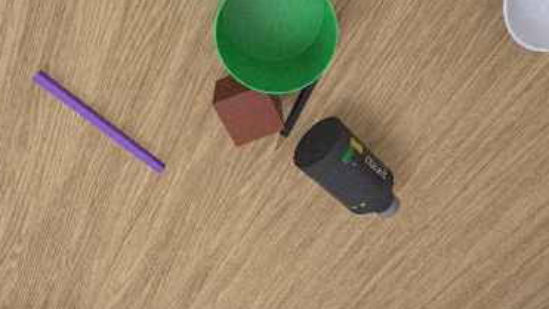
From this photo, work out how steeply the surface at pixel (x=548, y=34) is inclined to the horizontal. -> 53°
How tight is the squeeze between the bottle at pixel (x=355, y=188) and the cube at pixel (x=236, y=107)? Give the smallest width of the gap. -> 4.1 centimetres
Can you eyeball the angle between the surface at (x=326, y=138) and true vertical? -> 0°
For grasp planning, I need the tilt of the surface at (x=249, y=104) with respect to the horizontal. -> 0°
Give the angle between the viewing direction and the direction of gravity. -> 35°
